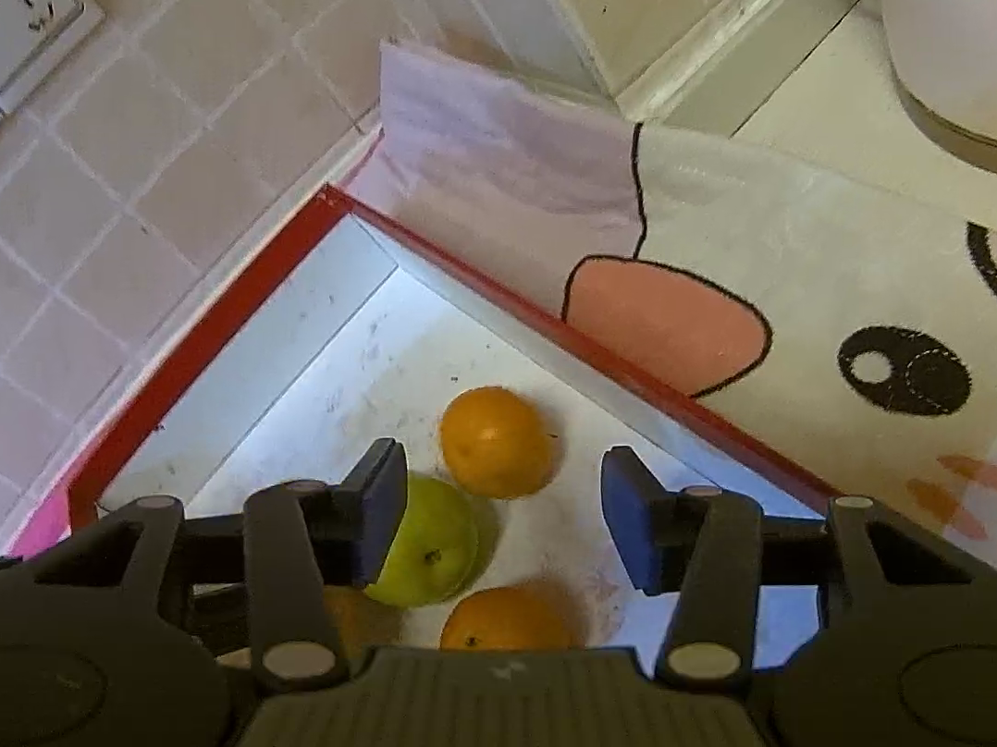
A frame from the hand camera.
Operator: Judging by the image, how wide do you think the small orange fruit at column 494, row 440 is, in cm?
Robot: 3.7cm
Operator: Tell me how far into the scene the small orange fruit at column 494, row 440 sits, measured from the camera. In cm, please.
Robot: 23.2cm
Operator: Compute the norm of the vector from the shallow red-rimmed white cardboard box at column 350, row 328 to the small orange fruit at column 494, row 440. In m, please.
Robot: 0.161m
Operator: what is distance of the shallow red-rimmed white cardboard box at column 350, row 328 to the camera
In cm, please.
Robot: 36.9cm
